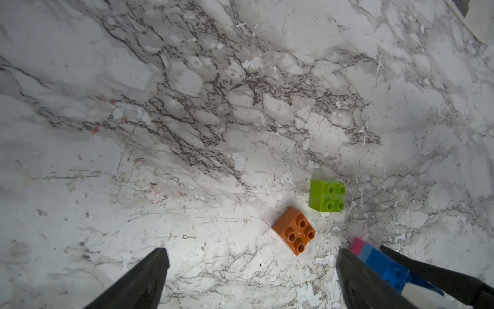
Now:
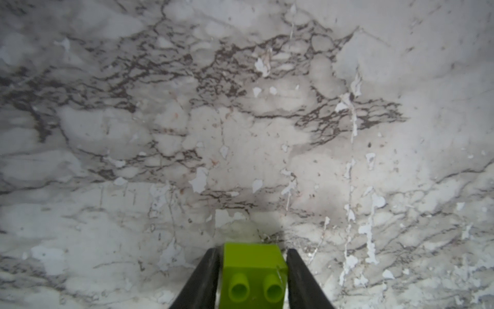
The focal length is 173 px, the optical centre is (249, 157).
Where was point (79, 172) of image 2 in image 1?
[263, 123]
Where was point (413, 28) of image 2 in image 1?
[387, 108]
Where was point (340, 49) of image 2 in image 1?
[364, 107]
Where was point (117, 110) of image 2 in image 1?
[284, 102]
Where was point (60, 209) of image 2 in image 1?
[250, 138]
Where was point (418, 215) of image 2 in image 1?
[380, 189]
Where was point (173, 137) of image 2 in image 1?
[301, 121]
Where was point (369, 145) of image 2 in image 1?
[368, 151]
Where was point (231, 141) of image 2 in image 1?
[321, 131]
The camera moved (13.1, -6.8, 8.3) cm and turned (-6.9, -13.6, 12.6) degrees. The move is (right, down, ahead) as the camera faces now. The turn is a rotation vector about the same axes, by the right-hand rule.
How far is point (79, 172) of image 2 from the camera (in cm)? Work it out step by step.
Match in image 1: (263, 123)
Lens distortion: small
Corrected for the turn = (263, 123) rotated by (6.9, 13.6, -12.6) degrees = (296, 92)
Shift in x = 296 - 79 = 217 px
Pixels from centre = 296 - 249 = 47 px
Depth = (focal length · move right - pixels from centre · move ahead) / shift = (173 · 13.1 - 47 · 8.3) / 217 = (2266.3 - 390.1) / 217 = 1876.2 / 217 = 8.6 cm
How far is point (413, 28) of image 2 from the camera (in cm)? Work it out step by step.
Match in image 1: (387, 108)
Lens distortion: small, but non-square pixels can throw off triangulation
Depth by eye ≈ 10.1 cm
